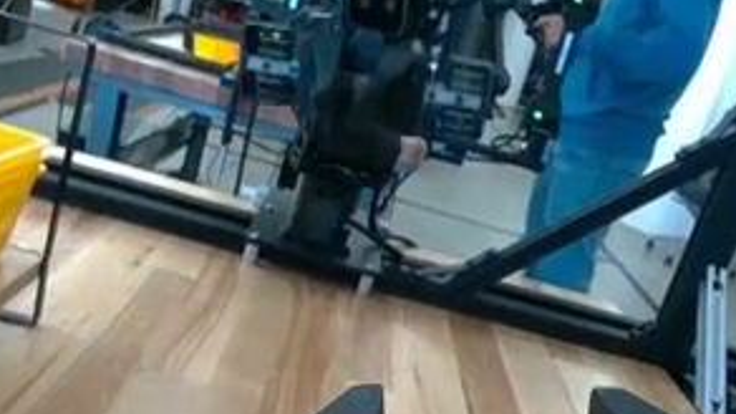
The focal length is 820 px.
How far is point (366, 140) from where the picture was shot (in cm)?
73.2

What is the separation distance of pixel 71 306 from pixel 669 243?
57.7 cm

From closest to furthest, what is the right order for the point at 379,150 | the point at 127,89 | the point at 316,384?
the point at 316,384 → the point at 379,150 → the point at 127,89

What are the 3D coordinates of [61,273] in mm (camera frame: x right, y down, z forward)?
(-224, 50, 615)

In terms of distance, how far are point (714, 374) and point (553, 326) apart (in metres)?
0.16

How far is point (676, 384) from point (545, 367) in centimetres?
16.7

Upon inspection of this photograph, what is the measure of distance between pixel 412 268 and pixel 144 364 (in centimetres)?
33.5

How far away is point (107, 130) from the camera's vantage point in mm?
2183

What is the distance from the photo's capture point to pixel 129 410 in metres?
0.46

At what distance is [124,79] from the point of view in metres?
1.95

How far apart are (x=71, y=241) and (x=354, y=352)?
0.825 feet

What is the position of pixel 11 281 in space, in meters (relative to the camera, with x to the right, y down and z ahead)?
(-0.203, 0.044, 0.479)

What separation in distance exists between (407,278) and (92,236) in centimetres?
28.2

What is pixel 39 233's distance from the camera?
673 mm

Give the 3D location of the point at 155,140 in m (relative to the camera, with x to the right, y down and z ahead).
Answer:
(-0.614, -0.188, 2.452)

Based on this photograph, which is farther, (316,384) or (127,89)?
(127,89)

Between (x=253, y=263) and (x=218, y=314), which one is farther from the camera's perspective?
(x=253, y=263)

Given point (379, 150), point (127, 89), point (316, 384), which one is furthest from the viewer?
point (127, 89)

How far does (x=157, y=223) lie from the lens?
772 mm

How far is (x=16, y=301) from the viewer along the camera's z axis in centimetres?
54.7

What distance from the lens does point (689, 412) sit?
0.71 m

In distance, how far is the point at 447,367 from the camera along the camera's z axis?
64.4 cm
